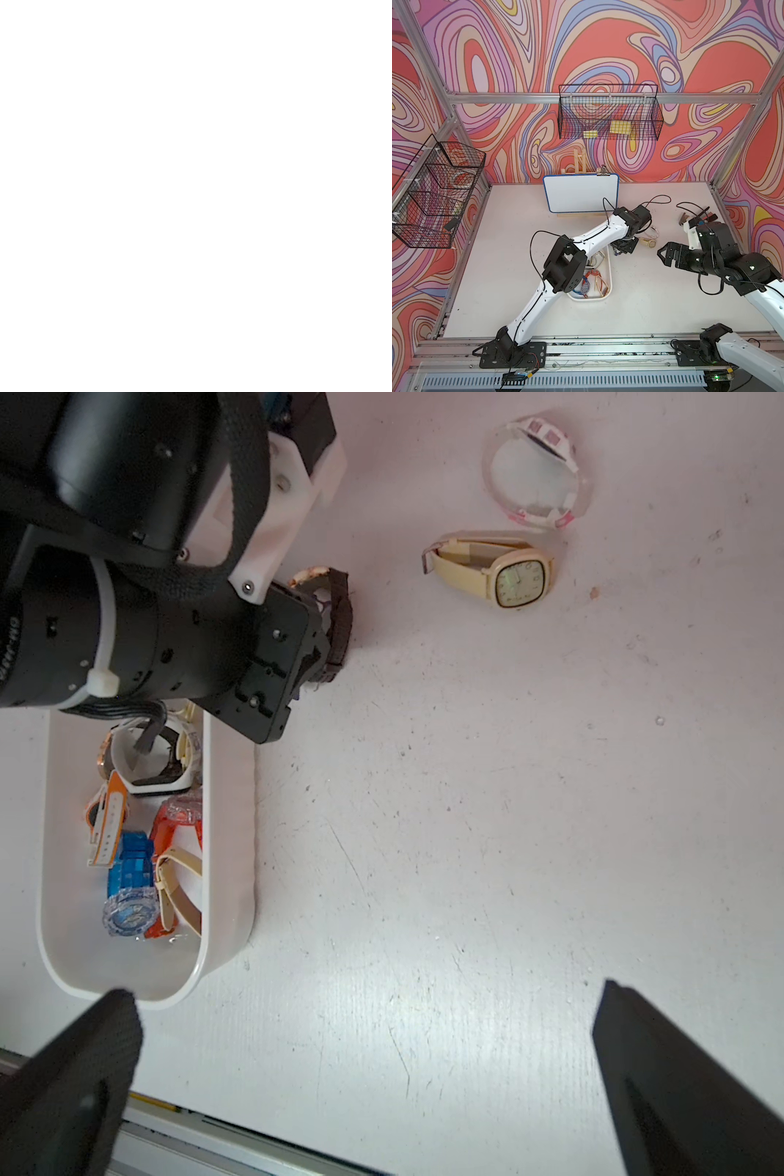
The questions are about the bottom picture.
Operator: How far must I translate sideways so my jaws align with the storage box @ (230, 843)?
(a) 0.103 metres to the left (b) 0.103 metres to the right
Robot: a
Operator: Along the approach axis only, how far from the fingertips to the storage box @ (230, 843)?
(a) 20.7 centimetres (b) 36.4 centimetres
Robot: a
